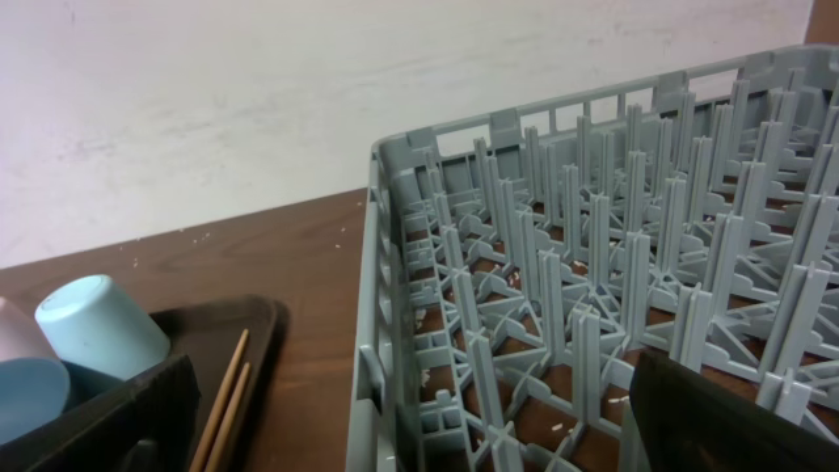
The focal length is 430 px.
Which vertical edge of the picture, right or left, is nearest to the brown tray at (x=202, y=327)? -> Left.
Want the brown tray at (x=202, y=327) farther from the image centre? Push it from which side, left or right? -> Right.
